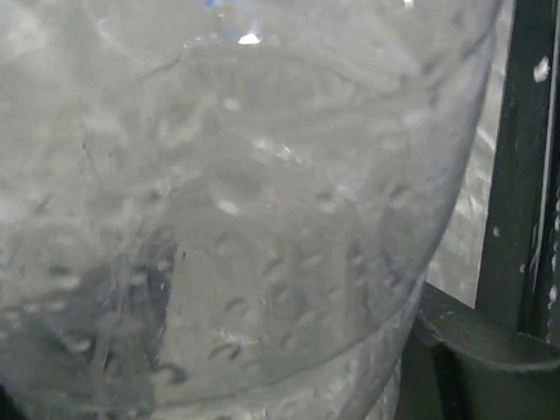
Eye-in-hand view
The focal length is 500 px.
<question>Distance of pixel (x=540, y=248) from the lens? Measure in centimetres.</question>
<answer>Estimated at 27.1 cm.</answer>
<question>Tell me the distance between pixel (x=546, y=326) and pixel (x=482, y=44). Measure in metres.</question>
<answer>I'd say 0.171 m.</answer>
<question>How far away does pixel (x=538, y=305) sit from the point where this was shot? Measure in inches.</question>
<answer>That's 10.3 in.</answer>
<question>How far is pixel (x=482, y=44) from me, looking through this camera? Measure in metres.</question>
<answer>I'd estimate 0.307 m.</answer>
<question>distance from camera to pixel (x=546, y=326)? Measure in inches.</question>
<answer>Around 10.0 in.</answer>
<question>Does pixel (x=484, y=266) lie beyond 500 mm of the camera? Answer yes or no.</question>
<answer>No.</answer>
